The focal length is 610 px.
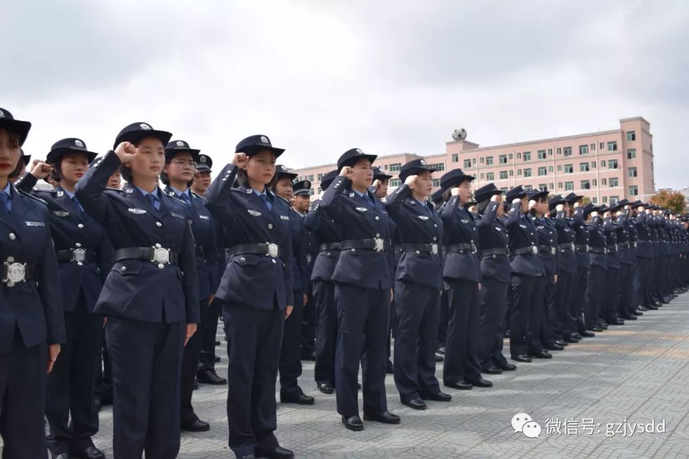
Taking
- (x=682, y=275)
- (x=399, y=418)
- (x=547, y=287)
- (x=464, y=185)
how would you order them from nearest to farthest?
(x=399, y=418), (x=464, y=185), (x=547, y=287), (x=682, y=275)

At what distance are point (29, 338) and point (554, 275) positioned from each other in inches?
294

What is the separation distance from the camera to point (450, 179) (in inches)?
289

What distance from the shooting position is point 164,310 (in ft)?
11.9

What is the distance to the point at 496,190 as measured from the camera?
8227mm

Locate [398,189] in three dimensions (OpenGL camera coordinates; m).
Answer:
(0.54, 0.40, -6.07)

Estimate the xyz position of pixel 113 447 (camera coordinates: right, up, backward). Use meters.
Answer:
(-1.31, -1.24, -3.46)

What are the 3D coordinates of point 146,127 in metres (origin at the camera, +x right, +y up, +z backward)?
(-1.22, 0.63, -3.78)

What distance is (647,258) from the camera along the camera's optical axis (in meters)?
14.2

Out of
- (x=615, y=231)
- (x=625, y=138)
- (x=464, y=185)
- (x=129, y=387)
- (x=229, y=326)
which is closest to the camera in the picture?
(x=129, y=387)

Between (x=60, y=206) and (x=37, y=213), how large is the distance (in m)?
1.55

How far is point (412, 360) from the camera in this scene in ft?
18.9

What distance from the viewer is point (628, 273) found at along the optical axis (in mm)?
12742

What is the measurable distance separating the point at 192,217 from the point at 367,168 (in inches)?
71.1

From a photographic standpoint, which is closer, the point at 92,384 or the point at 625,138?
the point at 92,384

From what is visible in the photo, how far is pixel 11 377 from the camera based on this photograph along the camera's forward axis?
9.68 feet

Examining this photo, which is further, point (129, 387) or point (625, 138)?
point (625, 138)

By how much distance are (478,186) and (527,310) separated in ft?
224

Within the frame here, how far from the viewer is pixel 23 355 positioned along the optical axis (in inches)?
118

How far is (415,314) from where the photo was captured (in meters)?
5.82

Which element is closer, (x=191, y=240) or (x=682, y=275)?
(x=191, y=240)

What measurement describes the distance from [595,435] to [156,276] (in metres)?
3.50

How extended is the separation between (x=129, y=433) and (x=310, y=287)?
5763 mm
